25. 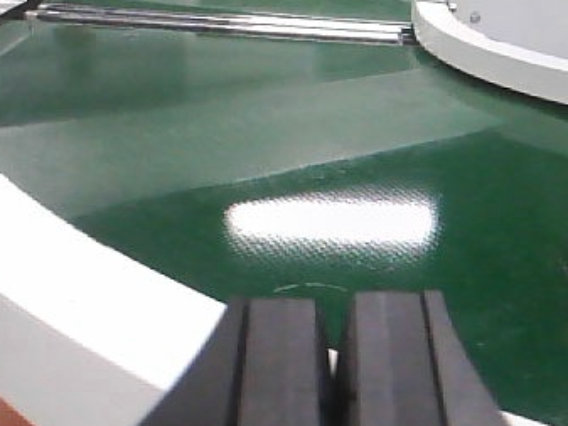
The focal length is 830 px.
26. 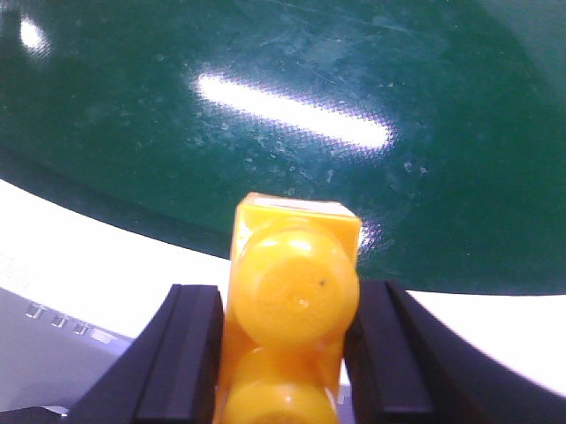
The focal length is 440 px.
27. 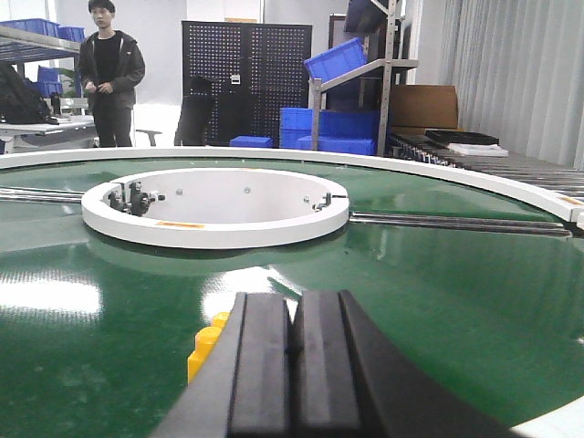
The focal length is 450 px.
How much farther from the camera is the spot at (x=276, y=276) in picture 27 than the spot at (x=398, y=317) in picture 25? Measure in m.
0.551m
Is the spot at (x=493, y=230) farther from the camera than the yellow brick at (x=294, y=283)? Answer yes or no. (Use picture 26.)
Yes
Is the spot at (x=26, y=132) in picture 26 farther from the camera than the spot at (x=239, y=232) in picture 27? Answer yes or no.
No
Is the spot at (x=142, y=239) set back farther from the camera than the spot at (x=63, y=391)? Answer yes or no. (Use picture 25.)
Yes
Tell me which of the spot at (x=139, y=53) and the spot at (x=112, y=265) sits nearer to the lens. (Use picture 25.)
The spot at (x=112, y=265)
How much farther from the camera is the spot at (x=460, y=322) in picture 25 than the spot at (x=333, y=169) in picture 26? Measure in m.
0.088m
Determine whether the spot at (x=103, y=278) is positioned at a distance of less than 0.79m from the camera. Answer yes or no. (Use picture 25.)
Yes
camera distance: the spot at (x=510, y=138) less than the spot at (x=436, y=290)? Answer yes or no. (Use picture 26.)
No
